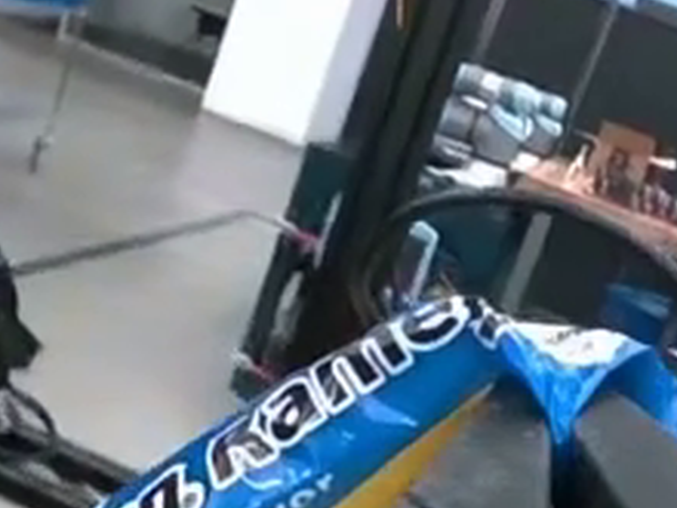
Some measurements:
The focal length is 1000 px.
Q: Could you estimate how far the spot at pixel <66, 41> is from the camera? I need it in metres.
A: The camera sees the spot at pixel <66, 41> at a depth of 5.70 m.
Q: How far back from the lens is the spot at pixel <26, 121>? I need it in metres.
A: Measured from the camera, the spot at pixel <26, 121> is 5.00 m away.
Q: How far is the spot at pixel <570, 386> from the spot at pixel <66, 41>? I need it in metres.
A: The spot at pixel <66, 41> lies at a distance from the spot at pixel <570, 386> of about 5.93 m.
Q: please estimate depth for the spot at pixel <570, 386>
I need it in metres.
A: From the look of it, the spot at pixel <570, 386> is 0.09 m from the camera.
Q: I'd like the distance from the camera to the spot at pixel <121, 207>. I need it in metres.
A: The spot at pixel <121, 207> is at a depth of 4.71 m.
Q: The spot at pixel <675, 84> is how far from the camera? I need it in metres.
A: The distance from the camera to the spot at pixel <675, 84> is 4.18 m.
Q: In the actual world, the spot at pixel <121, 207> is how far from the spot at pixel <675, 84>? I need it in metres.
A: A straight line from the spot at pixel <121, 207> to the spot at pixel <675, 84> would be 2.56 m long.
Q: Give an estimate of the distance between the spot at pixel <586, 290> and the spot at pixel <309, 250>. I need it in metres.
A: As the crow flies, the spot at pixel <586, 290> to the spot at pixel <309, 250> is 1.30 m.
